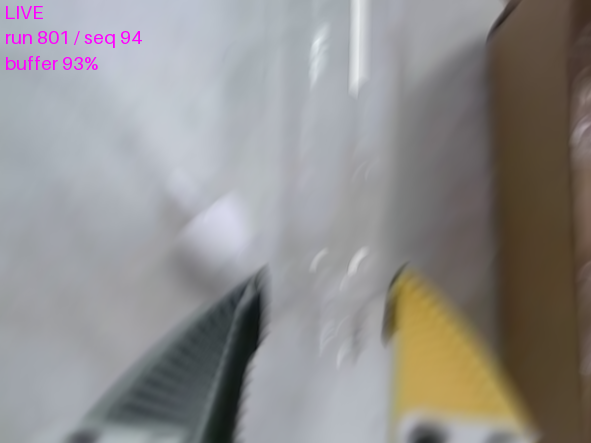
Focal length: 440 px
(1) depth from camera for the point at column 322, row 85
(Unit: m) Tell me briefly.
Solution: I'd estimate 0.161 m.
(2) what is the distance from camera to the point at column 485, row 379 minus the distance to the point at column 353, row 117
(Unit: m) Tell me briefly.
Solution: I'd say -0.073 m.
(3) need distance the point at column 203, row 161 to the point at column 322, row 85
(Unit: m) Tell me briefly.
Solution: 0.053 m or so.
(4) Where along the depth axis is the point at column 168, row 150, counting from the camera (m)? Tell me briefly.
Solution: 0.168 m from the camera.
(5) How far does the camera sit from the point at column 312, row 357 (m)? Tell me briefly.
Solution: Looks like 0.162 m.
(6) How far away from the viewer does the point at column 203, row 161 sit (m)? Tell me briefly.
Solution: Looks like 0.167 m.
